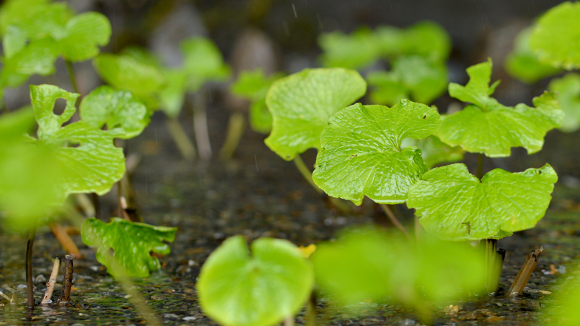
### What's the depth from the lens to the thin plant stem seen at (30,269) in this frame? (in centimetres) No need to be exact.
33cm

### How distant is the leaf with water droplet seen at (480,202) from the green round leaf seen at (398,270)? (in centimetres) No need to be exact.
6cm

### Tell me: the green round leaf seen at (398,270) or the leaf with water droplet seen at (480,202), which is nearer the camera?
the green round leaf

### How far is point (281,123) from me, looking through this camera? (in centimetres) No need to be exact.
37cm

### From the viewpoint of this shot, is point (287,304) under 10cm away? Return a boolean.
false

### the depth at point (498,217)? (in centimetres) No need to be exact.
31cm

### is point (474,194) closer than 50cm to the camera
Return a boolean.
true

